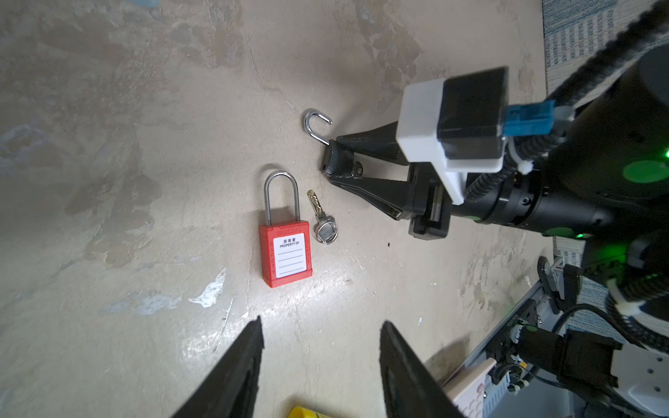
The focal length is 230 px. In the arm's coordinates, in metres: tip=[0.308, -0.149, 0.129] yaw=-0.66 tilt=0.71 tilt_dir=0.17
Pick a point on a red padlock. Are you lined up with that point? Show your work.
Red padlock: pixel (286, 253)
Where the gripper would land if lowered straight down: (248, 272)
Offset right in the picture ≈ 0.025 m
Offset up in the picture ≈ 0.015 m
Picture right, in the arm's axes = (cos(yaw), sin(yaw)) = (cos(-0.66), sin(-0.66)) = (0.790, -0.613)
Picture up, in the arm's axes = (-sin(yaw), cos(yaw)) = (0.613, 0.790)
Move = offset right × picture right + offset up × picture up = 0.025 × (0.790, -0.613) + 0.015 × (0.613, 0.790) = (0.029, -0.003) m
Target = tip + move = (0.308, -0.149) + (0.029, -0.003) = (0.337, -0.152) m
Distance to move = √(0.029² + (-0.003)²) = 0.029 m
Lined up (within 0.02 m)? 0.029 ≥ 0.02, so no
